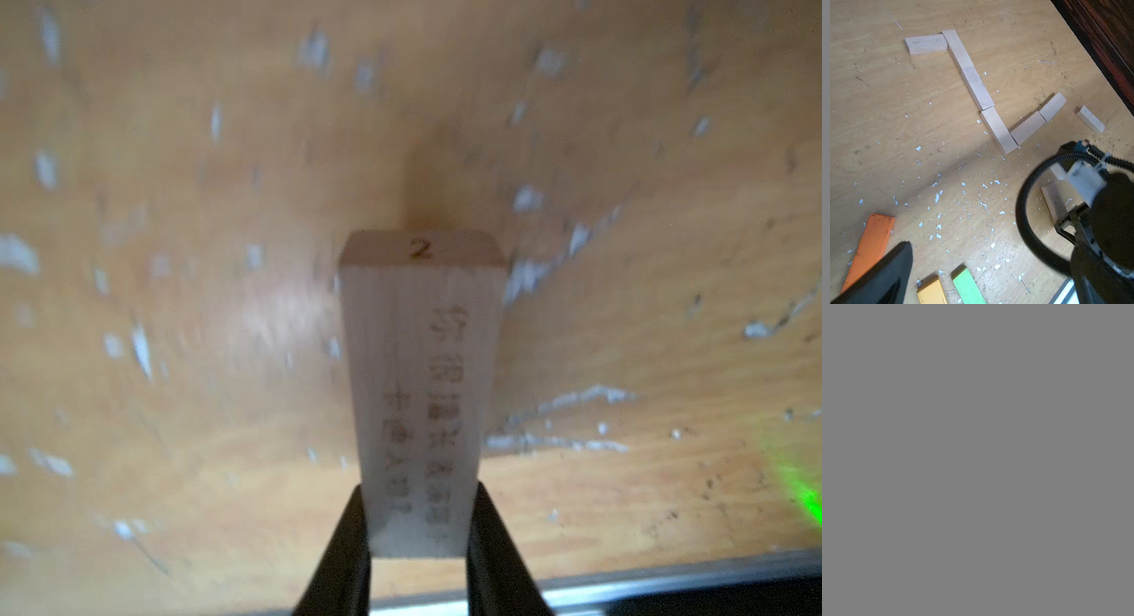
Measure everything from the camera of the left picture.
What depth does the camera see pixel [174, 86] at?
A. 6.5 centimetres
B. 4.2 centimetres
A

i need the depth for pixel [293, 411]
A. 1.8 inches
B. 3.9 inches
B

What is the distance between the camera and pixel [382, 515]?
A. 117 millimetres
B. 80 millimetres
B

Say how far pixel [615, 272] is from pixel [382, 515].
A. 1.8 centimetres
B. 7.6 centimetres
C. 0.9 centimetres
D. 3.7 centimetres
B

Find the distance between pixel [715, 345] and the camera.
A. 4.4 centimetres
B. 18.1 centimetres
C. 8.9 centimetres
C

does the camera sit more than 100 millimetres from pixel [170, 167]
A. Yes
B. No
B

